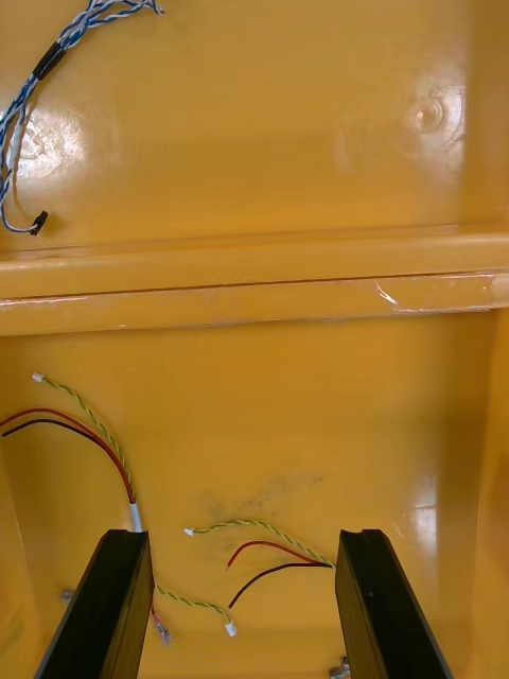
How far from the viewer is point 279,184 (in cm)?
22.0

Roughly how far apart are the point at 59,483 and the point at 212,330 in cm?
14.0

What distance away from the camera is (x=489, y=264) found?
16.7 centimetres

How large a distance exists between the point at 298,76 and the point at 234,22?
1.57 inches

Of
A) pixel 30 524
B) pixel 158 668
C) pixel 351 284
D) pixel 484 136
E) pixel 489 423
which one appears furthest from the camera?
pixel 158 668

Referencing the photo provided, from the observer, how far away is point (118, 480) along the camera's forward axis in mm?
262

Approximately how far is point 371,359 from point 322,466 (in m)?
0.073

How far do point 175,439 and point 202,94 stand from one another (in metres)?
0.192

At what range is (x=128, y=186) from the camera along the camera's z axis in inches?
8.72

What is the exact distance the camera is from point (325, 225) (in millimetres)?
225

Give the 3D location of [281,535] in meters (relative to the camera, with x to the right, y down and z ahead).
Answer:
(0.023, 0.127, 0.270)

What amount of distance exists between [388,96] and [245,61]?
7.4 cm

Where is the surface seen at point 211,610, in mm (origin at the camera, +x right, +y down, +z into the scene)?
(-23, 186, 284)

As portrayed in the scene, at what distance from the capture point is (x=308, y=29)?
203 mm

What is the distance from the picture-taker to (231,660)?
29.4cm

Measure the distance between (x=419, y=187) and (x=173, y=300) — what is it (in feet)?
0.479

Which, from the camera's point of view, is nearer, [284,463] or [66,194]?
[66,194]

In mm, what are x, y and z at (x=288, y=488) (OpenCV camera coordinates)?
(27, 94, 262)

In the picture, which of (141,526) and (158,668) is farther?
(158,668)

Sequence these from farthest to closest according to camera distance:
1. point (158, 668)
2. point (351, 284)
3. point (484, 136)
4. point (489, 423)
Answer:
point (158, 668)
point (489, 423)
point (484, 136)
point (351, 284)

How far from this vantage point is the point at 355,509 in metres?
0.265

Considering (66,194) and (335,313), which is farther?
(66,194)

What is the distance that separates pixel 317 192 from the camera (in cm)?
22.1
